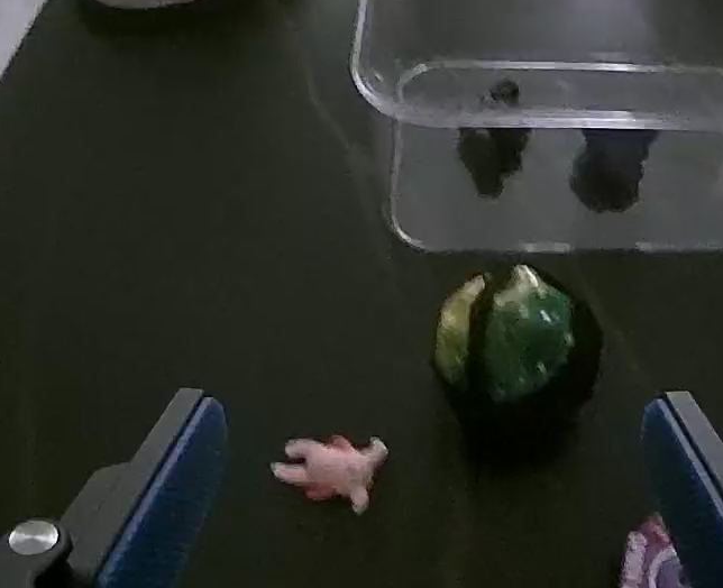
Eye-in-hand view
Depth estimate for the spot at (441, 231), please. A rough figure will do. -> Roughly 13 inches.
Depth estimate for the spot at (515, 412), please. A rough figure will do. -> Roughly 9 inches.
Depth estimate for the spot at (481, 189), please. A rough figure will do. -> Roughly 11 inches.
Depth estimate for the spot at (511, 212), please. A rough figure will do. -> Roughly 12 inches.
